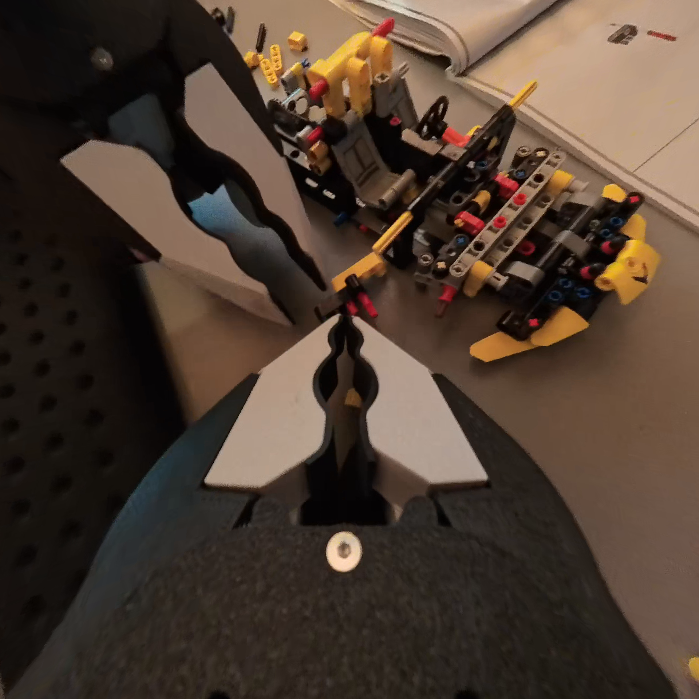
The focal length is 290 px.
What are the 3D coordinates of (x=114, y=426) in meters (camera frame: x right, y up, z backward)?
(-0.118, -0.039, -0.147)

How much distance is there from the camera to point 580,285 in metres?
0.131

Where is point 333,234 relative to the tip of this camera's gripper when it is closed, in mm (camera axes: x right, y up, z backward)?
(-9, 58, -33)

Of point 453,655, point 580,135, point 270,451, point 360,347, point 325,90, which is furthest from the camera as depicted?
point 580,135

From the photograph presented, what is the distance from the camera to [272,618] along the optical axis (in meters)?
0.042

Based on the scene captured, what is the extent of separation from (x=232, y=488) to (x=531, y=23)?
0.330 meters

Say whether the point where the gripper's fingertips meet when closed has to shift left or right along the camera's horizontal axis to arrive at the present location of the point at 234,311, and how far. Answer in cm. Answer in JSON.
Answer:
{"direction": "left", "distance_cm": 7.0}

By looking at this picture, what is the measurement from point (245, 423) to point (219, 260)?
0.081 metres

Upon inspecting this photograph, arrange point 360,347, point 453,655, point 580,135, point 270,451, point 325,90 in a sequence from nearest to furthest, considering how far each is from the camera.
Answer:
point 453,655 < point 270,451 < point 360,347 < point 325,90 < point 580,135

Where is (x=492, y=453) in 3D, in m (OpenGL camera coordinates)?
(0.034, -0.025, -0.071)

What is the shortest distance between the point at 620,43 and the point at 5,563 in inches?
17.59

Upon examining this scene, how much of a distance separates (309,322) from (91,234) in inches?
6.19

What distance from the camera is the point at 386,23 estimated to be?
0.137 m

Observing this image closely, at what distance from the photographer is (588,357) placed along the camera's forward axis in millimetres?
143

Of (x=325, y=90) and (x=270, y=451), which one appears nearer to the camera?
(x=270, y=451)

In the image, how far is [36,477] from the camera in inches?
5.66

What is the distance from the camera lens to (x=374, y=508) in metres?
0.137

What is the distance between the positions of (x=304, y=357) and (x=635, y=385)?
0.153 m

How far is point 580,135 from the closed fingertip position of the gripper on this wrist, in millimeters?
180

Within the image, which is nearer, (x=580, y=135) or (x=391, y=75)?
(x=391, y=75)

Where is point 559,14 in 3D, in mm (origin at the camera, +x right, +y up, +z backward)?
(145, 232, -203)

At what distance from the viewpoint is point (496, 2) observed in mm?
198

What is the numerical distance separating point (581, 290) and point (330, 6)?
319 millimetres

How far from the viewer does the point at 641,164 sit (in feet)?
0.540

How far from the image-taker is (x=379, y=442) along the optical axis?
7.3cm

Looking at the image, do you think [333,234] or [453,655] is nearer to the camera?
[453,655]

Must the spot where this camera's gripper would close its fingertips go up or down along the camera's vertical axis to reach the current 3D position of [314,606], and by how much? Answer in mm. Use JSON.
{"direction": "down", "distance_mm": 53}
